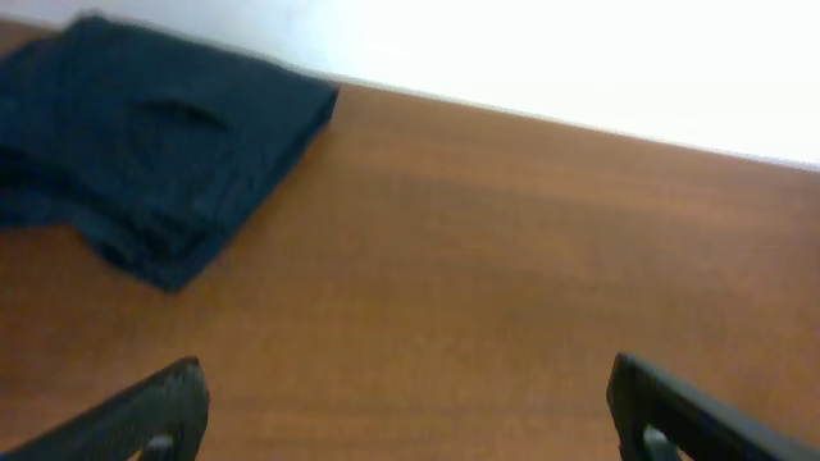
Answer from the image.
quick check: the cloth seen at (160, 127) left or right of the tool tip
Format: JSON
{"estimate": "left"}
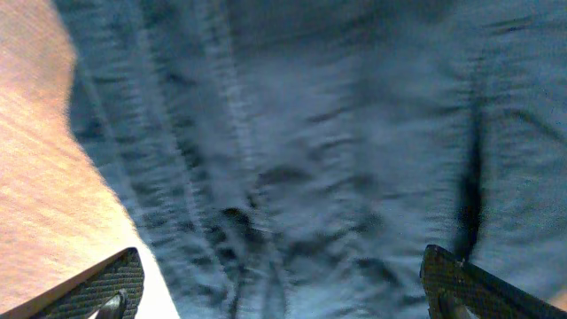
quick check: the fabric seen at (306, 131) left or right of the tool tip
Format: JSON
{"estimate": "right"}
